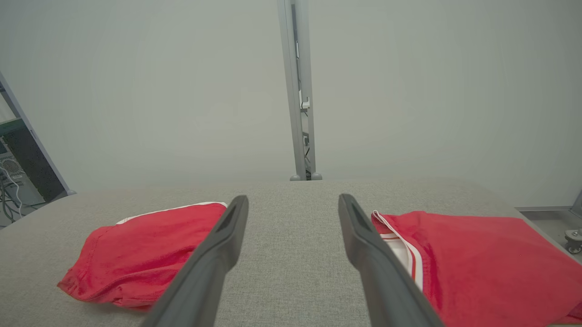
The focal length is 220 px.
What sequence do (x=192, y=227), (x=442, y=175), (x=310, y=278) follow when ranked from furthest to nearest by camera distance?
(x=442, y=175)
(x=192, y=227)
(x=310, y=278)

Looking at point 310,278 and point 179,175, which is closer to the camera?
point 310,278

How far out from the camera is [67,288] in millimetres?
226

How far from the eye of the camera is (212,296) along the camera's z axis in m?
0.066

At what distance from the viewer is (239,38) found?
0.628 m

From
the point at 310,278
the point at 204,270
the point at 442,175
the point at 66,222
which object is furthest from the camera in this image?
the point at 442,175

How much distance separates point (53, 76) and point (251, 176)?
0.735 m

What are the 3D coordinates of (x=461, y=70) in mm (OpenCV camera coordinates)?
(476, -307, 604)

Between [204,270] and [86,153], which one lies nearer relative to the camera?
[204,270]

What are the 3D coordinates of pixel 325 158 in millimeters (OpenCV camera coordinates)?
(124, -80, 784)

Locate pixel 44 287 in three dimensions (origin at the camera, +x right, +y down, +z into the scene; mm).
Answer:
(-338, 147, 291)

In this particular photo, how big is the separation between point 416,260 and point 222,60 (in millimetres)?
696

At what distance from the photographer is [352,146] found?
2.458 ft

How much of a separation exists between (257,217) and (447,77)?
657 millimetres

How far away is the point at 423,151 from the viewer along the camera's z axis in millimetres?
726

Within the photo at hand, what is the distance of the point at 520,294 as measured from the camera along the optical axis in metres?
0.202

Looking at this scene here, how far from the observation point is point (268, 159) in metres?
0.796

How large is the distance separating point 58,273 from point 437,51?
3.035 ft

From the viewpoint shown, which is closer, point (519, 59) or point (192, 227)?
point (192, 227)

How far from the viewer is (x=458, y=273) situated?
0.726 ft

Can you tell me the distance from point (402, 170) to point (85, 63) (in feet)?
3.580

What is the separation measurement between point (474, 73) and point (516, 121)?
0.210 metres

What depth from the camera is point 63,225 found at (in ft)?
1.412
